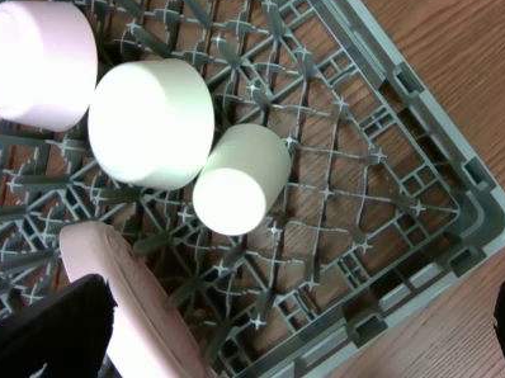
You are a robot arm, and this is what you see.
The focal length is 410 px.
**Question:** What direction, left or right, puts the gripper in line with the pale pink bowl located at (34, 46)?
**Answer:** Hmm, left.

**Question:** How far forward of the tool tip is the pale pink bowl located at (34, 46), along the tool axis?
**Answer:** 255 mm.

